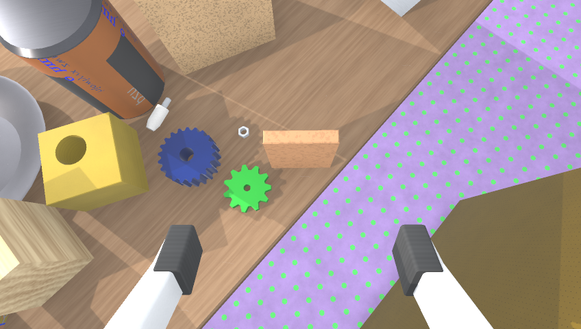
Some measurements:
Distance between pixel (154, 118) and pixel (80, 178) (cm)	8.2cm
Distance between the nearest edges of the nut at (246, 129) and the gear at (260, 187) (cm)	2.8cm
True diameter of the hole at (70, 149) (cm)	2.6cm
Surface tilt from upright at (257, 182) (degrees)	90 deg
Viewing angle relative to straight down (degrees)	15 deg
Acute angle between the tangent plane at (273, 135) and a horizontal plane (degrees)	0 deg
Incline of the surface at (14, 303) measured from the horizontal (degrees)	90 deg
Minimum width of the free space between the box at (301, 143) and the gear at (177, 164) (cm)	4.9cm
